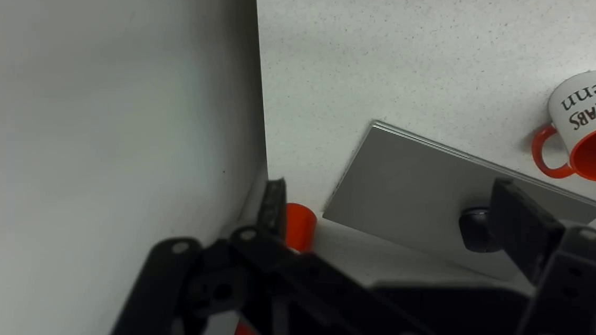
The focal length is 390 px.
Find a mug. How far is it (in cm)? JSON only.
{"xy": [593, 105], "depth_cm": 41.0}
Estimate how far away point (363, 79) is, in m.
0.516
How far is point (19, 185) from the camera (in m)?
0.308
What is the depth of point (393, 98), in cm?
52.7
